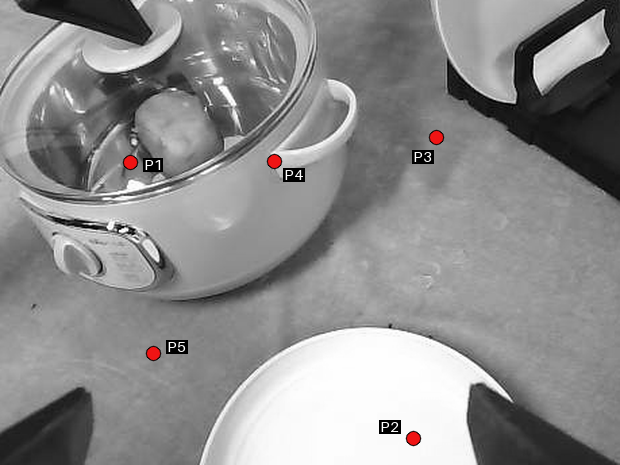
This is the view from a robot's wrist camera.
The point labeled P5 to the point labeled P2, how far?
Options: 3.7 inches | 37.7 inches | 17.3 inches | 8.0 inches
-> 8.0 inches
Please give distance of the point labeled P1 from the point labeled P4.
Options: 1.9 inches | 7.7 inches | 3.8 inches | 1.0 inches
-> 7.7 inches
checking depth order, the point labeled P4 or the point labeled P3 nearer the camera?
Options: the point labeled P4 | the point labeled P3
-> the point labeled P4
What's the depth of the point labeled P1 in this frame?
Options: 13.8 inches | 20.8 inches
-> 20.8 inches
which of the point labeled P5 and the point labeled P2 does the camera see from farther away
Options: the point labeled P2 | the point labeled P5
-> the point labeled P5
